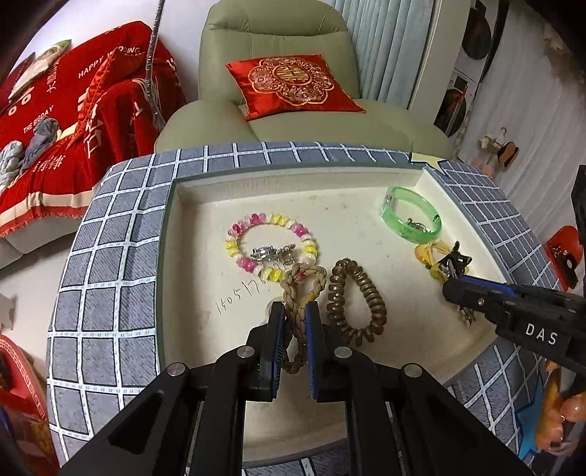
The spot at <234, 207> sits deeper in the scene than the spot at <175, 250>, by 5.0 cm.
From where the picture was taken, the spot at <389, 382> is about 6.5 cm away.
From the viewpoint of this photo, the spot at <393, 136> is 58.8 cm away.
